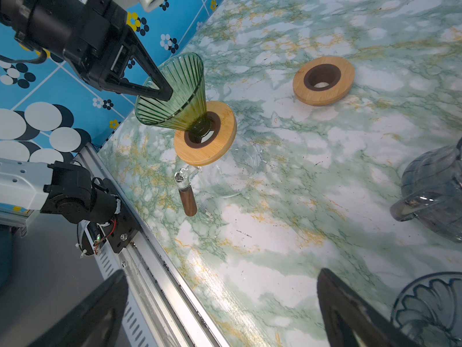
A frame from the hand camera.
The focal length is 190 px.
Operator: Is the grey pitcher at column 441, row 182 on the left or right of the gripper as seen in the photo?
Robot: It's right for the grey pitcher at column 441, row 182.
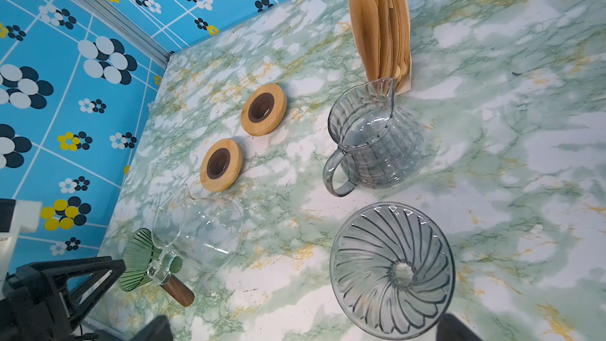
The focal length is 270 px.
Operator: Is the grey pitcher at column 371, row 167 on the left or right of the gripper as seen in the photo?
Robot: It's right for the grey pitcher at column 371, row 167.
